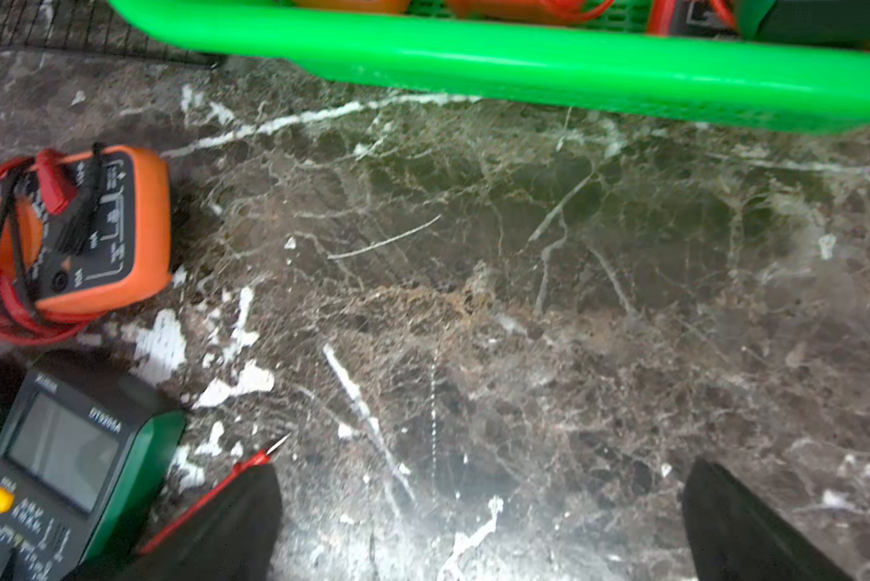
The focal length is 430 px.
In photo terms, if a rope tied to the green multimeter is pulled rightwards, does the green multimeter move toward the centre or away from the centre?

toward the centre

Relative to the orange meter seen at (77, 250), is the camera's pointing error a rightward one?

yes

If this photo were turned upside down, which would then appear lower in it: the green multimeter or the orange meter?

the orange meter

